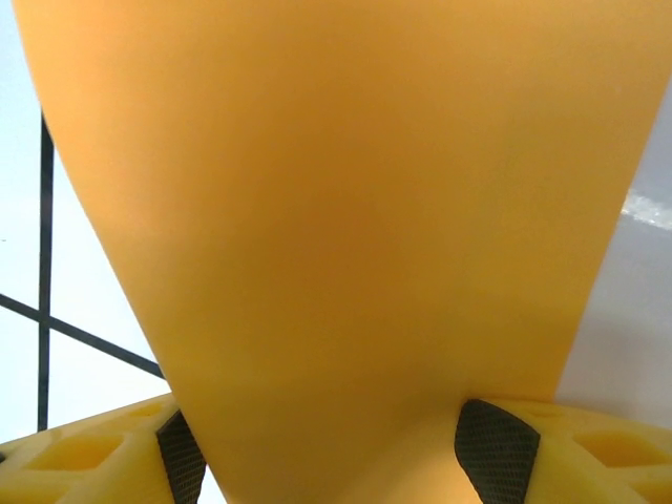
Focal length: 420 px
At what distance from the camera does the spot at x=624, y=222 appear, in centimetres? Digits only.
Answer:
6.7
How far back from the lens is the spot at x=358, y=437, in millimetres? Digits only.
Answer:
85
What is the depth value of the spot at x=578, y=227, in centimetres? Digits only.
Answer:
6.8
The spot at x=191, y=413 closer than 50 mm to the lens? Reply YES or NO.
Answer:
NO
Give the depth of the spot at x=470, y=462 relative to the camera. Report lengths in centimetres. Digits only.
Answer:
8.2
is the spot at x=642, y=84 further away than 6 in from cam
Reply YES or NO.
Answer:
NO
